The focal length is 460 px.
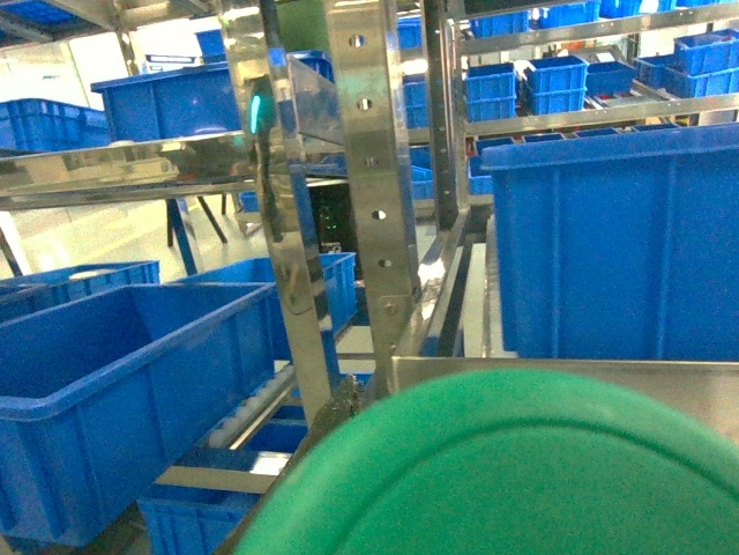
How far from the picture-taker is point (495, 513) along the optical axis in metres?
0.08

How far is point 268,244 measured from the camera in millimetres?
450

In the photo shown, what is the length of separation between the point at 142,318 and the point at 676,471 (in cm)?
101.2

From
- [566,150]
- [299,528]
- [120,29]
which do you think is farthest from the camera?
[120,29]

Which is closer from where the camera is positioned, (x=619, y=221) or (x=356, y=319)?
(x=619, y=221)

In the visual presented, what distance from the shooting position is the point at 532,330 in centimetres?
34.2

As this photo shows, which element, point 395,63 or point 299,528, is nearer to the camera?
point 299,528

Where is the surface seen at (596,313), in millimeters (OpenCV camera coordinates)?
(153, 20, 325)

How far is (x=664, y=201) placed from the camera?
287mm

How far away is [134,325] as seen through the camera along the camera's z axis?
94.4 centimetres

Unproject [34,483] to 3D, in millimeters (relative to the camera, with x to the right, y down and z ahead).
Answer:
(-331, 191, 442)

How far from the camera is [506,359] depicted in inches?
13.68

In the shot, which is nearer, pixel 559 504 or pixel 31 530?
pixel 559 504

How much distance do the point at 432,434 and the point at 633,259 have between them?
28.0 cm

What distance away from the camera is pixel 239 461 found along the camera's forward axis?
2.006ft

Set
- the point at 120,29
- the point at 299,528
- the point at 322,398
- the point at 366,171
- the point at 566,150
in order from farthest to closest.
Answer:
the point at 120,29 → the point at 322,398 → the point at 366,171 → the point at 566,150 → the point at 299,528

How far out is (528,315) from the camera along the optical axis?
340mm

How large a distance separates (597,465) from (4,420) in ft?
1.73

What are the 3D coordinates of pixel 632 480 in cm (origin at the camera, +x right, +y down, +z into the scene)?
(4.1, 3.1, 7.4)

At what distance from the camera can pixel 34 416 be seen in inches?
16.52

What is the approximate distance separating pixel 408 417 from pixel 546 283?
0.893 feet

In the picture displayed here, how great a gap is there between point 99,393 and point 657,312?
1.710 feet

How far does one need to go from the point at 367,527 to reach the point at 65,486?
514mm
